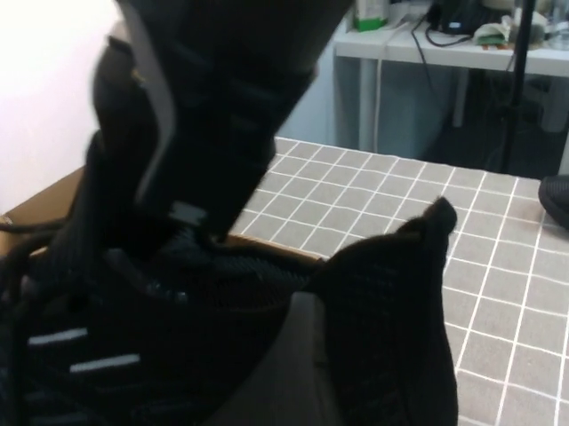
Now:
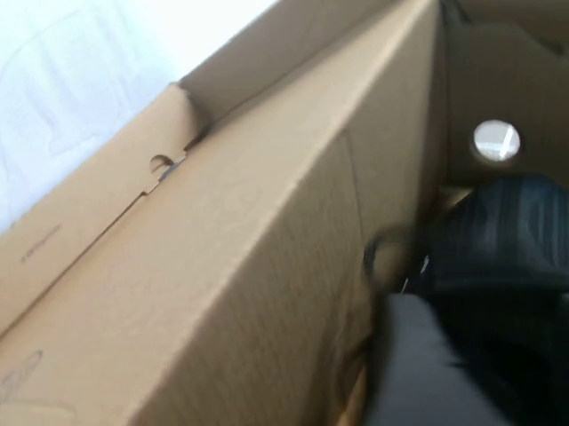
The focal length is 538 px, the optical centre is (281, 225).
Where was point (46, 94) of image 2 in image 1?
out of view
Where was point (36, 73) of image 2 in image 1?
out of view
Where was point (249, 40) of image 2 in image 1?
[44, 197]
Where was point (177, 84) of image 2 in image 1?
[5, 213]
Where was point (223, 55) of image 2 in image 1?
[31, 201]
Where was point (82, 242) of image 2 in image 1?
out of view
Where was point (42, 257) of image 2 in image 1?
out of view
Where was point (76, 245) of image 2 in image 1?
out of view
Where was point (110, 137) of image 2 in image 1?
out of view
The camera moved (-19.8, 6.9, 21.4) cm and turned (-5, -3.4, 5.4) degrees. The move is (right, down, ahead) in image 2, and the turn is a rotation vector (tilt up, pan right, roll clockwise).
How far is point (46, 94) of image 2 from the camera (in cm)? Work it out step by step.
Match in image 1: out of view, so can't triangulate
Depth ≈ 33.3 cm
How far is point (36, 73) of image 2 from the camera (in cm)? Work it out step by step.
Match in image 1: out of view, so can't triangulate
Depth ≈ 32.6 cm
